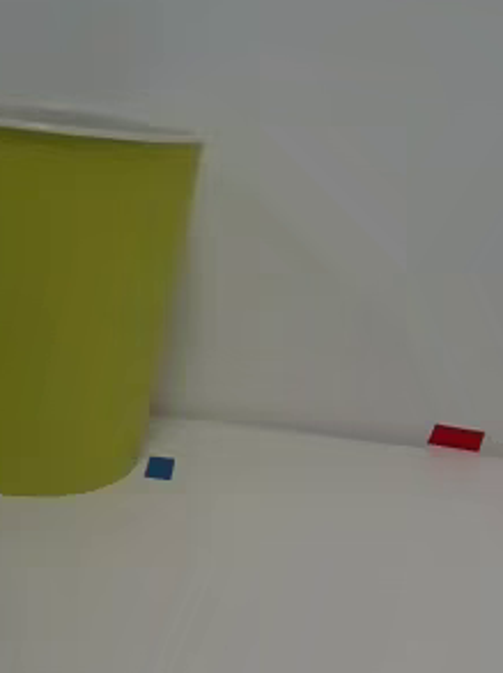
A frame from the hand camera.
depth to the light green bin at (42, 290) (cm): 52.1
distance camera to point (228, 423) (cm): 74.2
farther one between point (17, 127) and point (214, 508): point (214, 508)
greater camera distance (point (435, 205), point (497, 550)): point (435, 205)
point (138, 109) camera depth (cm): 66.1
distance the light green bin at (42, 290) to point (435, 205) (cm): 31.7
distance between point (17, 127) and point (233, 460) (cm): 29.9
